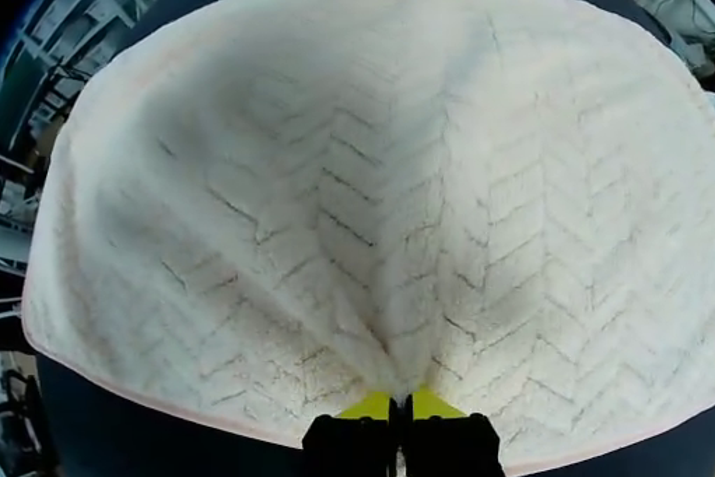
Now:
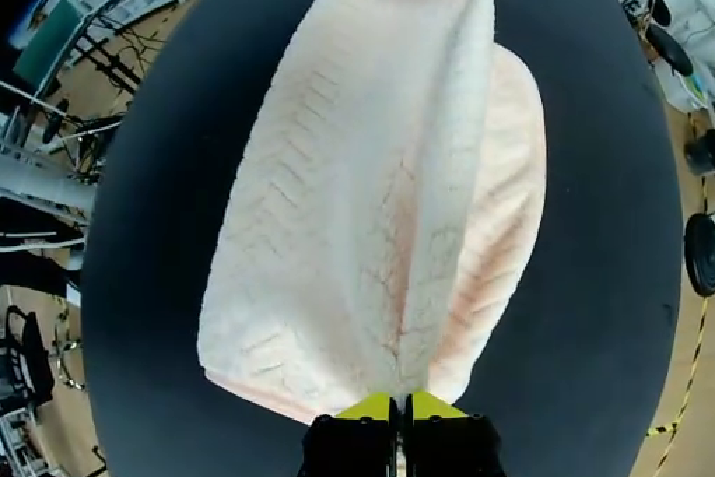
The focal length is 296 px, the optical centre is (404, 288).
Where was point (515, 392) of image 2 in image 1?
out of view
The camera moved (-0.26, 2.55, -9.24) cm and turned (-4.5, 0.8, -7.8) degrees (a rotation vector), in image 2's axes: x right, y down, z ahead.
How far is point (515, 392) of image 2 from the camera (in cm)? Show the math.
Match in image 1: out of view, so can't triangulate
Depth ≈ 20.4 cm
